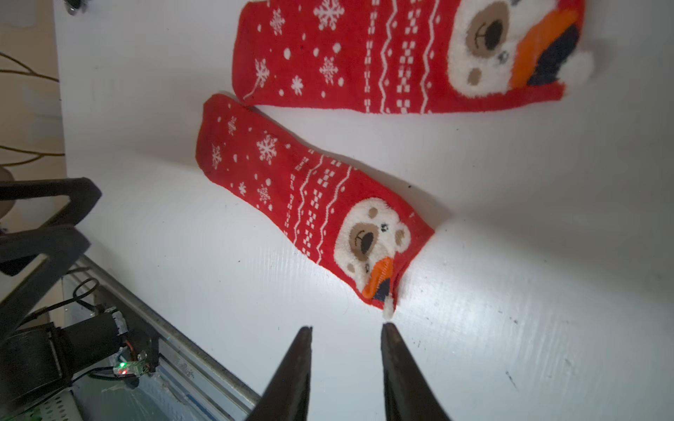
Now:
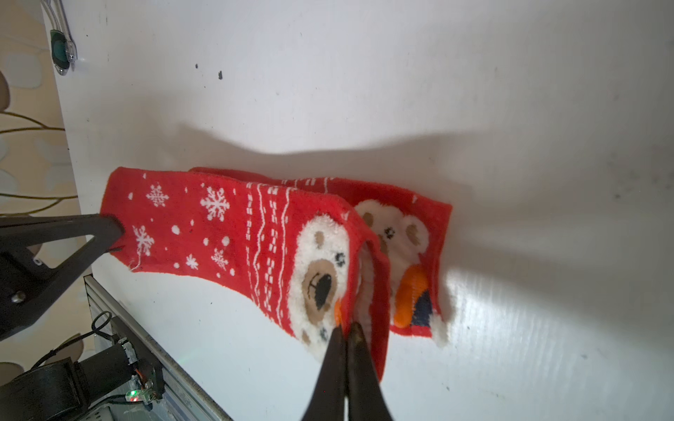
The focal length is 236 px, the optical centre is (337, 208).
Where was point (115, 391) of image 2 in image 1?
[100, 363]
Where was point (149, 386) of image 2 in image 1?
[142, 357]
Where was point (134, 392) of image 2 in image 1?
[123, 363]
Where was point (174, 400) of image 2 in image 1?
[170, 373]
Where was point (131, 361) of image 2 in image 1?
[120, 331]
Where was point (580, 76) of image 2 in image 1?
out of view
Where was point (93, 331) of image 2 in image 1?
[73, 298]
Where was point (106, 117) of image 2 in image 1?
[127, 62]
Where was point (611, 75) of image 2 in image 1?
out of view
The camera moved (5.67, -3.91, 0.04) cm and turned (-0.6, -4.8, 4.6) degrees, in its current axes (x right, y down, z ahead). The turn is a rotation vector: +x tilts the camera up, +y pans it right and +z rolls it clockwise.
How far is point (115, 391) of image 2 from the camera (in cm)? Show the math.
Match in image 1: (100, 363)
Lens distortion: small, but non-square pixels can throw off triangulation
Depth by eye ~ 41.6 cm
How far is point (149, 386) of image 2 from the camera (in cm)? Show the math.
Match in image 1: (142, 357)
Lens distortion: small, but non-square pixels can throw off triangulation
Depth by eye ~ 38.0 cm
